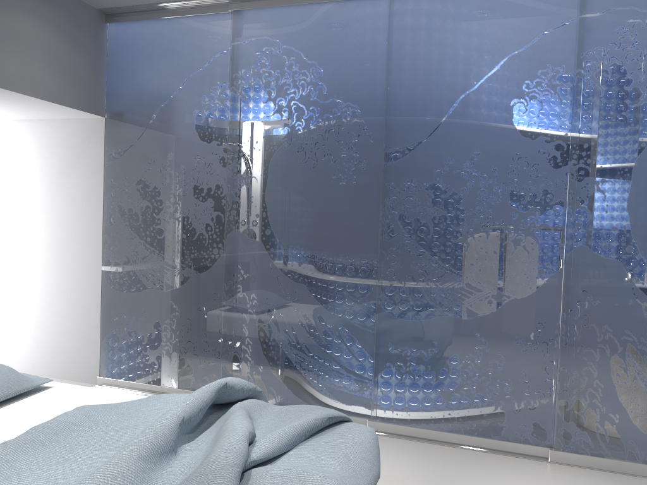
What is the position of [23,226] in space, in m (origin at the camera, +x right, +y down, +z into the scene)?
(-2.36, -0.13, 4.41)

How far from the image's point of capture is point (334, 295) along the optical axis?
3.56m

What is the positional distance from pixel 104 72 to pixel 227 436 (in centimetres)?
321

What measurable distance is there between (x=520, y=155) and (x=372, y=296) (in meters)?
1.20

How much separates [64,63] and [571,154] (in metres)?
3.23

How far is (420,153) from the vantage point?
334 cm

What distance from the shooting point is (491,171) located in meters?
3.21

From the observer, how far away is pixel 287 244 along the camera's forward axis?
365 centimetres

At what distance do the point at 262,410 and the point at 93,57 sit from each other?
2912 mm

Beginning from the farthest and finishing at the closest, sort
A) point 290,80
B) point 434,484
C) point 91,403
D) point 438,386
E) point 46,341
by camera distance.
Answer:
point 46,341
point 290,80
point 438,386
point 434,484
point 91,403

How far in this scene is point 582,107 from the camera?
303 cm

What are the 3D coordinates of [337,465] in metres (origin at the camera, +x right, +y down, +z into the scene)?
(0.05, 0.78, 1.94)

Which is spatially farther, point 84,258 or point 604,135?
point 84,258

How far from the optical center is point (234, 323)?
12.4 feet

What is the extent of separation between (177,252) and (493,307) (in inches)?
84.5

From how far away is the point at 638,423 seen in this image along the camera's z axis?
2988 mm

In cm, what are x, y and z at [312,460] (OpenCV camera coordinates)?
(-4, 77, 197)

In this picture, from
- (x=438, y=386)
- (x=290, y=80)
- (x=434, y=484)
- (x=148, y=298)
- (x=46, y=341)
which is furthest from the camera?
(x=46, y=341)

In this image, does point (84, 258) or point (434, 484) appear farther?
point (84, 258)

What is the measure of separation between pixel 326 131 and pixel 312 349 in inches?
55.2

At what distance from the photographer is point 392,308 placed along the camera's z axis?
11.2ft

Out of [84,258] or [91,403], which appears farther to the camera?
[84,258]

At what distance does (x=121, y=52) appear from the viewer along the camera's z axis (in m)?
4.05
